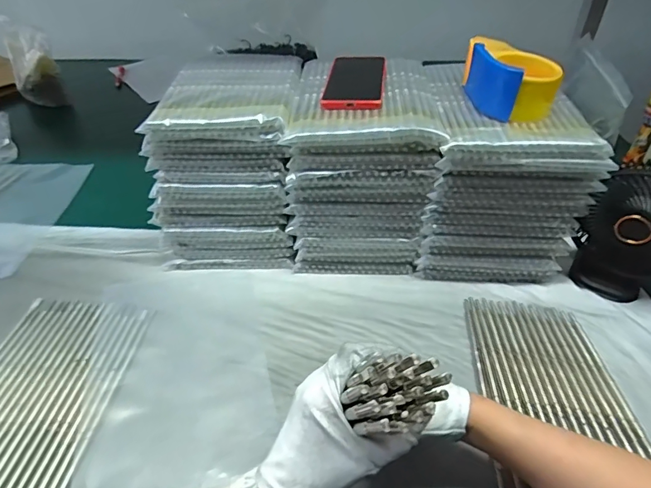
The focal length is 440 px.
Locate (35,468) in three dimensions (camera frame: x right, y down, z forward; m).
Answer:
(-0.273, 0.212, 0.418)

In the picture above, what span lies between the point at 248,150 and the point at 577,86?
577 millimetres

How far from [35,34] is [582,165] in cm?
120.2

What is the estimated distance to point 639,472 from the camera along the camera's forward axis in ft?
1.067

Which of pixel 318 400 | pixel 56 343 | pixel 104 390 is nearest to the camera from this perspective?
pixel 318 400

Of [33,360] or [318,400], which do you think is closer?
[318,400]

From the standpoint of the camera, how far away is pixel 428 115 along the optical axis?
20.89 inches

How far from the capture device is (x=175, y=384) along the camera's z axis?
49.6 cm

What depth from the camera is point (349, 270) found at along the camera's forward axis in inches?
25.63

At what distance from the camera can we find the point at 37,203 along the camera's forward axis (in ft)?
2.561

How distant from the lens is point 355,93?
808 millimetres

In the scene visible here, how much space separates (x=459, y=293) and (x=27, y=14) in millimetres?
2240

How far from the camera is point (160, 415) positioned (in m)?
0.465

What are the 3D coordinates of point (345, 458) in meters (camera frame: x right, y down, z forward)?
(0.013, 0.136, 0.280)

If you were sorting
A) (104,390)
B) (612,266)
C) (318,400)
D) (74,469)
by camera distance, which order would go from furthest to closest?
1. (612,266)
2. (104,390)
3. (74,469)
4. (318,400)

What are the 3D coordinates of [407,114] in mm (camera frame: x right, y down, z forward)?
(97, -153, 521)

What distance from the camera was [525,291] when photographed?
611 millimetres

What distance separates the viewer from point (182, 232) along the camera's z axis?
62.6cm

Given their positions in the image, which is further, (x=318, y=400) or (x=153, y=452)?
(x=153, y=452)

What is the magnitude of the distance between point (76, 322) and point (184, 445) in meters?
0.240

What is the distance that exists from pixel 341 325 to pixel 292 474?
29.4 centimetres

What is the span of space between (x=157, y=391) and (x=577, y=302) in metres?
0.533
